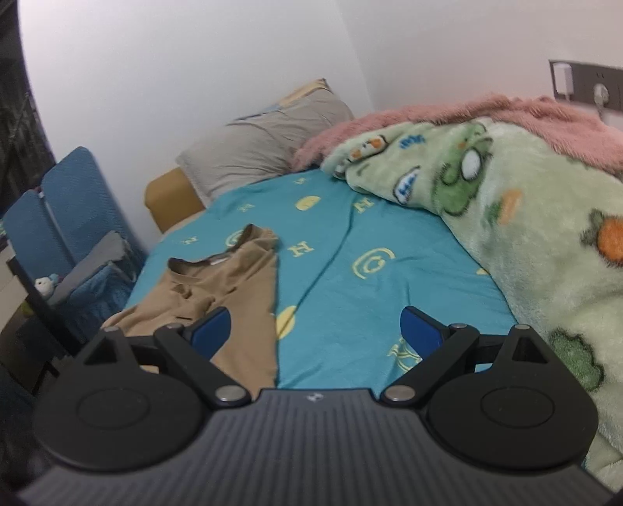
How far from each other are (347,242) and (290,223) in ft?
0.61

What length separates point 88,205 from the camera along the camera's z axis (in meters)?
1.04

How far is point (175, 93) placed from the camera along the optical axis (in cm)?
101.9

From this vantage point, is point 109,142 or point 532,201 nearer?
point 532,201

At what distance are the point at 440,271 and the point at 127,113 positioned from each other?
1326mm

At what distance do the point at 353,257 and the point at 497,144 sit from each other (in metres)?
0.30

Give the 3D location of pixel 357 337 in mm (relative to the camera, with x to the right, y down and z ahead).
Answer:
(50, 119, 343)

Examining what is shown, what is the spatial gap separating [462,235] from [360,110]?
106.0 centimetres

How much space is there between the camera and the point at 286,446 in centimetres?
4.2

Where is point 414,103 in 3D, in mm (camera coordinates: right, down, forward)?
(365, -517, 956)

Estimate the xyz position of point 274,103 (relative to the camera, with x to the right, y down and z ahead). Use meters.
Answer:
(-0.182, -0.599, 1.151)

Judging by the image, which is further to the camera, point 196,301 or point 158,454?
point 196,301

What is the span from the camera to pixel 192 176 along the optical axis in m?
1.02

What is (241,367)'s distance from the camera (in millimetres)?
329

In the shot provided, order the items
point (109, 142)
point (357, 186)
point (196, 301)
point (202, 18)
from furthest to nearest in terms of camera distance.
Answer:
point (109, 142), point (202, 18), point (357, 186), point (196, 301)

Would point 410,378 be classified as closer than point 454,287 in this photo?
Yes

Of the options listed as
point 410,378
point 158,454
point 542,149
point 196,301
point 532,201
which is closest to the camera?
point 158,454

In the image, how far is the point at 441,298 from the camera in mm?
350

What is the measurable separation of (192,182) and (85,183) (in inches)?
23.83

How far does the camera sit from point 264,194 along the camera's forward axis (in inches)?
36.32

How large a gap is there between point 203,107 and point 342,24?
2.442ft

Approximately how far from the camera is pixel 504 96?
0.40 metres

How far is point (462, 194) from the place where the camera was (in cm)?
40.6
